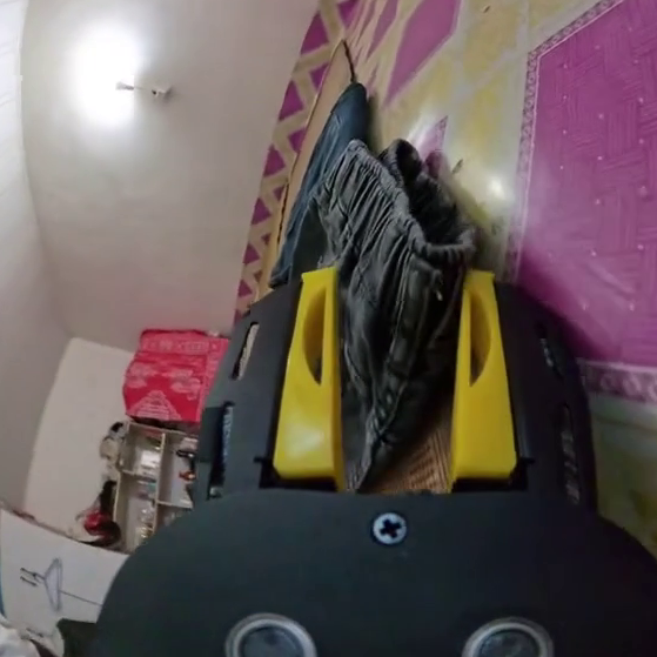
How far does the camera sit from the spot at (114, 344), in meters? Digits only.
3.598
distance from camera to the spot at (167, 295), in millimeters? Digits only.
3014
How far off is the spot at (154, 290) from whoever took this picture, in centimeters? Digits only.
295.4
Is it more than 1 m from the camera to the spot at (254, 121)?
yes
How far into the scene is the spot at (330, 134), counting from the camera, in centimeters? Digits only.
46.7
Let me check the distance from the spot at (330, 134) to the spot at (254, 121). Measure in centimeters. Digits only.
168.8
